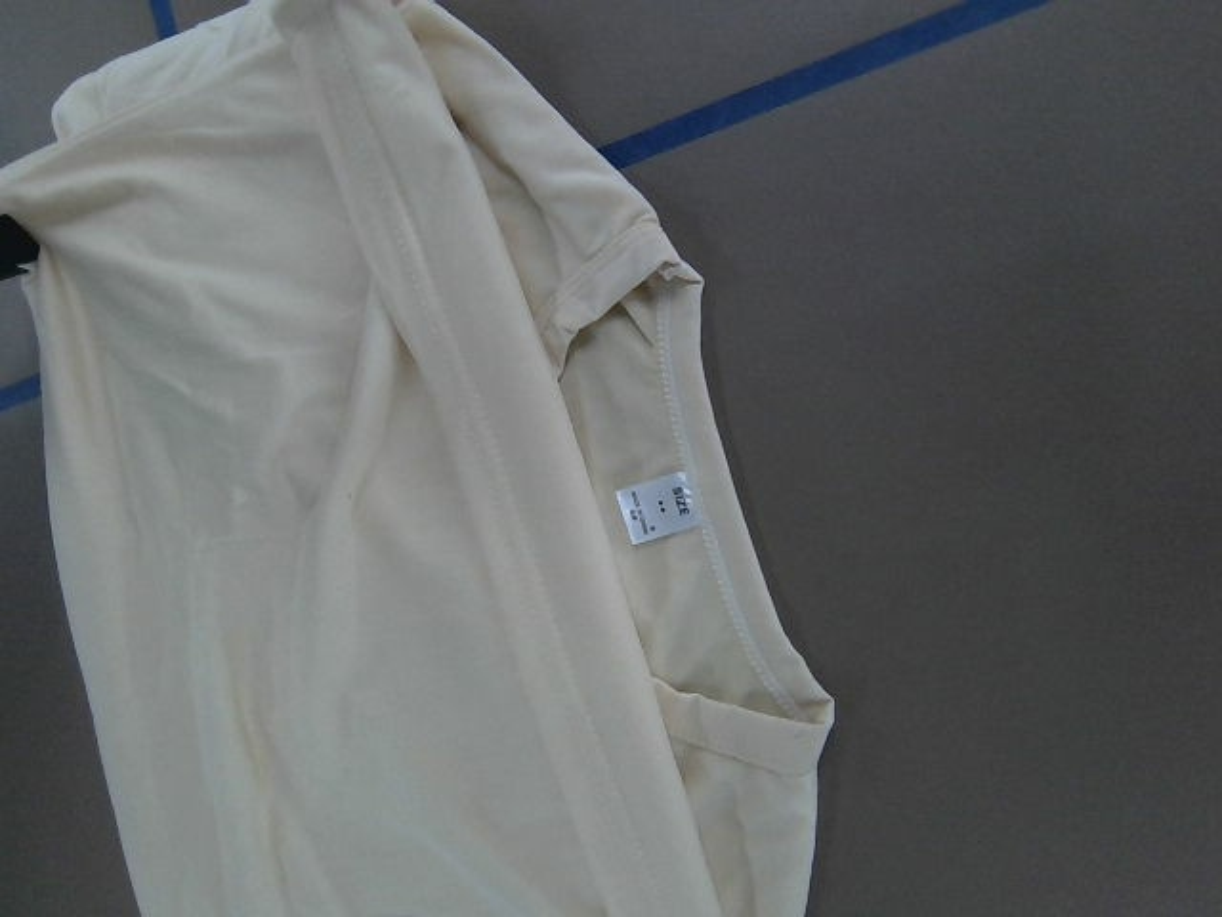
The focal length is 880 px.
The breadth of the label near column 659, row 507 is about 2.0 cm.
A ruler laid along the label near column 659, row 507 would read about 2.8 cm.
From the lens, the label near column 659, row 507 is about 31.2 cm away.
